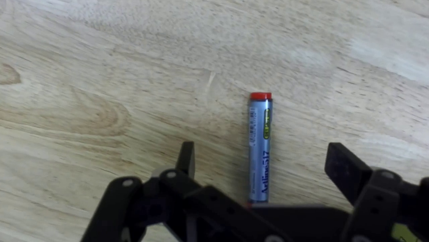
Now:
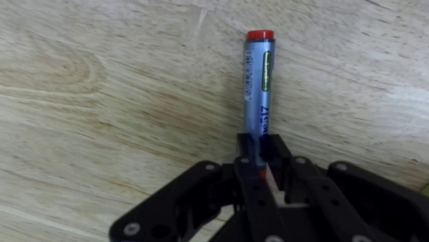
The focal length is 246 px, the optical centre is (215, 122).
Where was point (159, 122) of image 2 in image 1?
[172, 160]
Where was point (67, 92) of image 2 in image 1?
[97, 134]
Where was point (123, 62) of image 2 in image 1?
[146, 111]
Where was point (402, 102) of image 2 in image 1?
[372, 145]
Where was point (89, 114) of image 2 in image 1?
[114, 153]
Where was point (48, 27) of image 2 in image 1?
[88, 83]
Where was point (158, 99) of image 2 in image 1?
[173, 141]
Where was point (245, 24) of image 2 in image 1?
[245, 83]
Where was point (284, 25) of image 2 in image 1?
[275, 84]
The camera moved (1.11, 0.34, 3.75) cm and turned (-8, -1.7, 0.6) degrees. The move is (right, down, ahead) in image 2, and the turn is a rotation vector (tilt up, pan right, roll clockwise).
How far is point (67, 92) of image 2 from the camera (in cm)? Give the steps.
Match in image 1: (97, 134)
Lens distortion: small
With the camera's turn undone = (97, 134) rotated by (8, 1.7, -0.6) degrees = (106, 101)
Shift in x = 106 - 67 = 39 px
Pixels from centre = 106 - 215 = -109 px
Depth = (focal length · move right - pixels from centre · move ahead) / shift = (246 · 1.11 - (-109) · 3.75) / 39 = (273.06 - (-408.75)) / 39 = 681.81 / 39 = 17.5 cm
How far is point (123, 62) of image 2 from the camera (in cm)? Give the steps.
Match in image 1: (146, 111)
Lens distortion: small
With the camera's turn undone = (146, 111) rotated by (8, 1.7, -0.6) degrees = (152, 77)
Shift in x = 152 - 123 = 29 px
Pixels from centre = 152 - 215 = -63 px
Depth = (focal length · move right - pixels from centre · move ahead) / shift = (246 · 1.11 - (-63) · 3.75) / 29 = (273.06 - (-236.25)) / 29 = 509.31 / 29 = 17.6 cm
